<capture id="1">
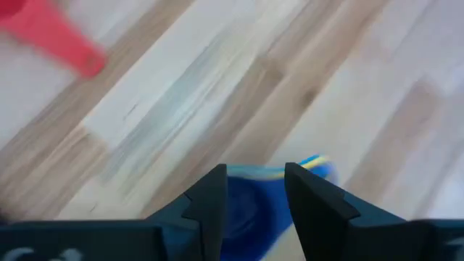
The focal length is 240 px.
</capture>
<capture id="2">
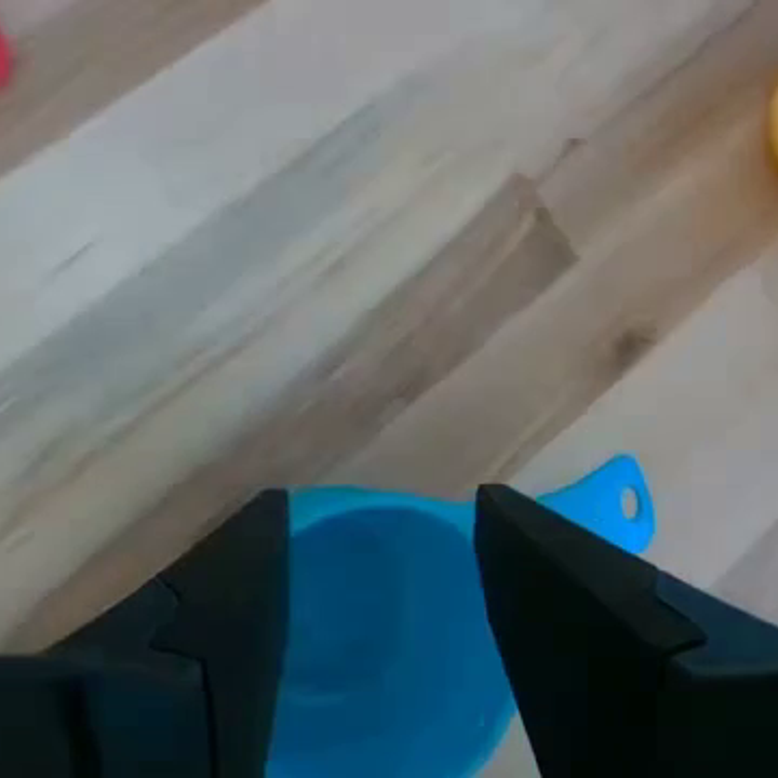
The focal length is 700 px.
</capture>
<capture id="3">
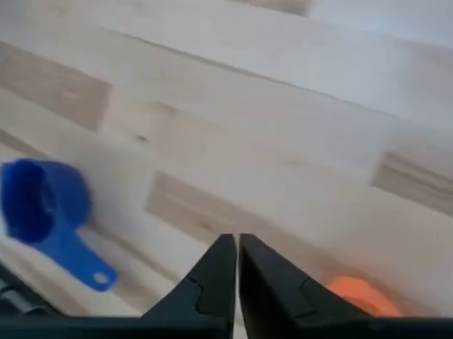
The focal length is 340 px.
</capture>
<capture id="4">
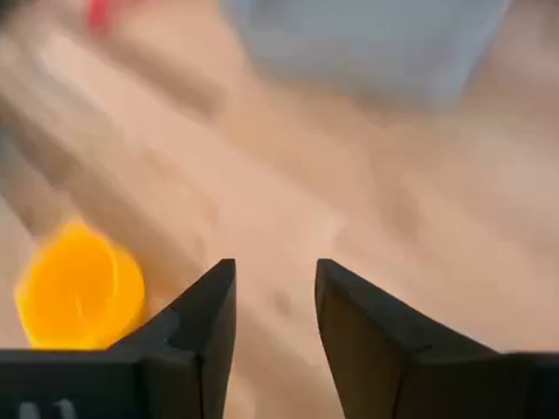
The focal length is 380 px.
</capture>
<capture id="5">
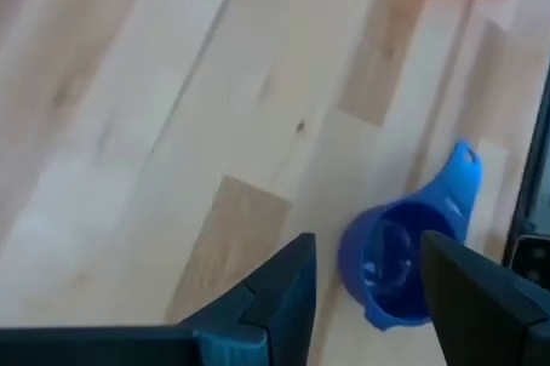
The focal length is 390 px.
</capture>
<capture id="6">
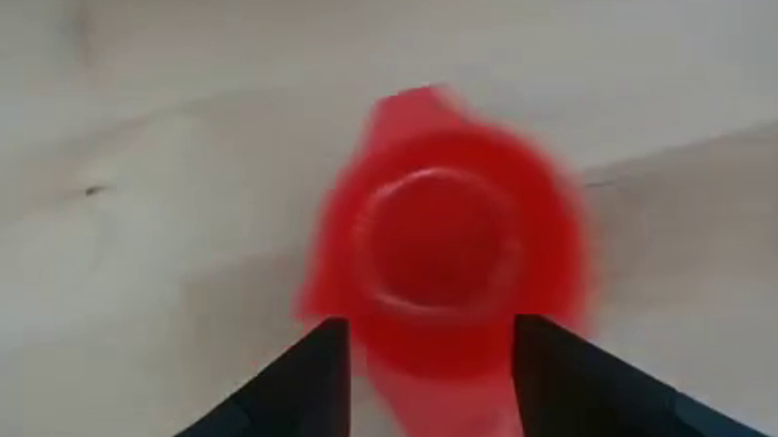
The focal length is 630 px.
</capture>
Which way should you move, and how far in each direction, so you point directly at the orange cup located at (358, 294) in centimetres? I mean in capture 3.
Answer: It needs 7.9 cm right and 6.9 cm down.
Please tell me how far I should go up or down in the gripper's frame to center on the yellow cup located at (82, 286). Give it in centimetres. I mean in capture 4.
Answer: Go 9.0 cm down.
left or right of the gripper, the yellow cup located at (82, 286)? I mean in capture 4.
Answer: Hmm, left.
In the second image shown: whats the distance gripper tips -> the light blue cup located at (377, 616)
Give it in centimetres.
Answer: 11.3 cm.
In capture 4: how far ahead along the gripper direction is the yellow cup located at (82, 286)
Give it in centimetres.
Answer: Looks like 13.9 cm.
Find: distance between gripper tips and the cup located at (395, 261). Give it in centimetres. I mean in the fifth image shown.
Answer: Something like 16.7 cm.
